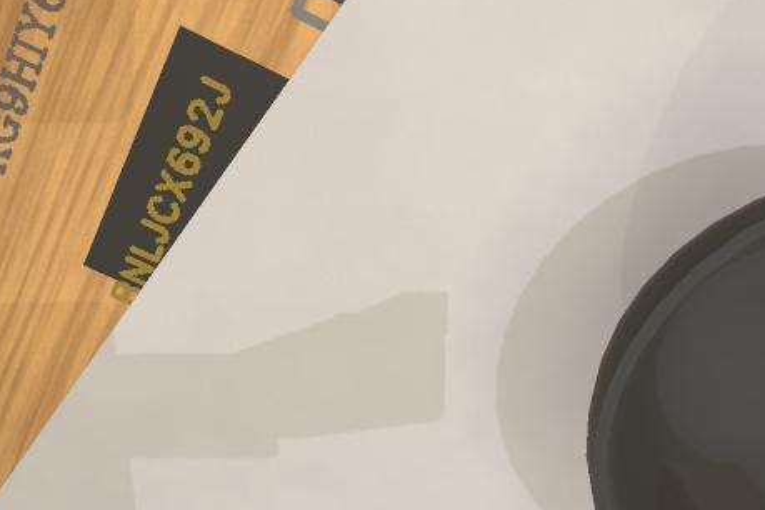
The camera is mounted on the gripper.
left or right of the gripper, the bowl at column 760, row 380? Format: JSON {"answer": "right"}
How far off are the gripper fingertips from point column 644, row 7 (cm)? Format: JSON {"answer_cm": 13.2}
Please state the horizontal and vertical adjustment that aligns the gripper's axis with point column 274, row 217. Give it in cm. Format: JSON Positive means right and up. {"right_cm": -1.4, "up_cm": 1.2}
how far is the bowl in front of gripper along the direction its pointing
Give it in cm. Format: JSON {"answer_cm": 8.3}
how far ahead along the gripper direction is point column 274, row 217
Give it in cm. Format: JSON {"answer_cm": 8.9}
